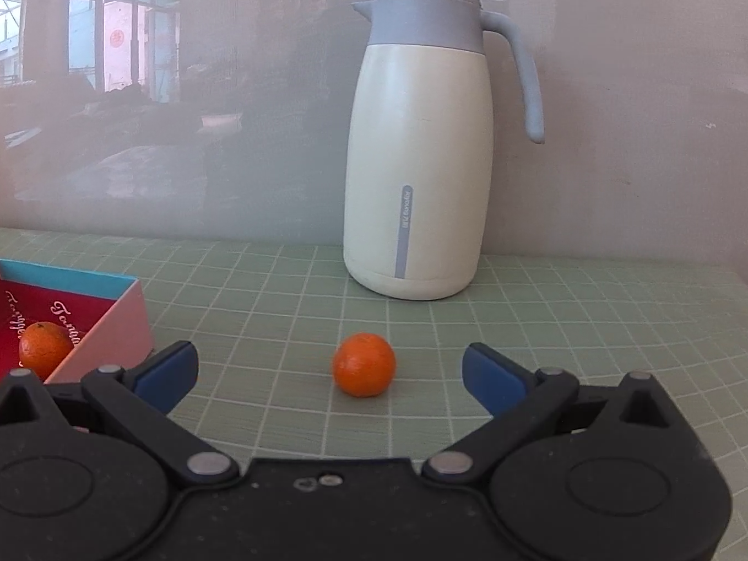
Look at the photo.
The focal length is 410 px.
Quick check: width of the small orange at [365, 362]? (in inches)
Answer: That'd be about 1.5 inches.
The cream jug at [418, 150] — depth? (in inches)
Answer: Around 11.5 inches.
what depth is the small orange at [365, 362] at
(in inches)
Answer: Maybe 9.0 inches.
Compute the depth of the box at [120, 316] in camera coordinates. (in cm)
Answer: Looks like 22.5 centimetres.
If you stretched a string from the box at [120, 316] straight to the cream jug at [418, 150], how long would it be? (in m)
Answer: I'd say 0.235 metres.
